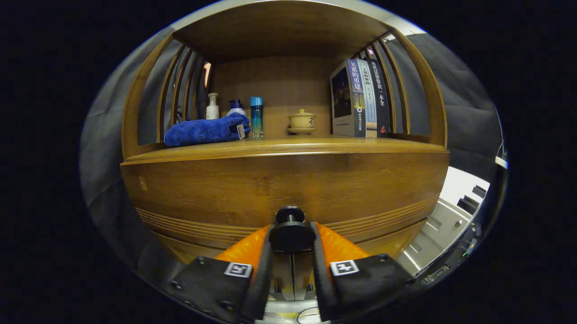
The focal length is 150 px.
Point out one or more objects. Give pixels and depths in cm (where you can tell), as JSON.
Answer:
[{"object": "round black knob", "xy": [290, 216]}, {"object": "blue-capped white bottle", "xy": [235, 108], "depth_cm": 40.4}, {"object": "folded blue towel", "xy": [205, 130], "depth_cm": 23.7}, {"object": "tall blue-green bottle", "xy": [256, 116], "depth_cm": 42.4}, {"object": "white pump bottle", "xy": [212, 107], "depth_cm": 39.7}, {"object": "saucer", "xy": [302, 130], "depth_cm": 39.7}]

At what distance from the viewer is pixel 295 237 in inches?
4.50

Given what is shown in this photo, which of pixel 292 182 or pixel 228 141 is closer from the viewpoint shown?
pixel 292 182

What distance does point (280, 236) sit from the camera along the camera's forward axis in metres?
0.11

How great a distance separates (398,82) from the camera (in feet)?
0.73

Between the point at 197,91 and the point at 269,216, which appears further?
the point at 197,91

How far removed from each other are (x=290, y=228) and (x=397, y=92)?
41.4cm

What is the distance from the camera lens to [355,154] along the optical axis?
0.14 m

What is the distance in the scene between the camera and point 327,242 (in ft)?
0.35

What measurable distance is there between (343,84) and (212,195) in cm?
41.2

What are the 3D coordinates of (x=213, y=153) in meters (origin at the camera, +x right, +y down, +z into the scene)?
(-0.079, -0.017, 0.134)

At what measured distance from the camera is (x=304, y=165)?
0.461ft

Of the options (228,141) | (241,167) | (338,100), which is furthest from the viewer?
(338,100)

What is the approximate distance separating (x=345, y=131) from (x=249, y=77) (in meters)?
0.41

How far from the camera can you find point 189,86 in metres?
0.28

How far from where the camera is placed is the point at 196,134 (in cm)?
23.5

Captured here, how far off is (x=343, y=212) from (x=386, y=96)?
0.36m

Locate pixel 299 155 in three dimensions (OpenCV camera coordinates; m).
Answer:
(0.007, -0.014, 0.138)
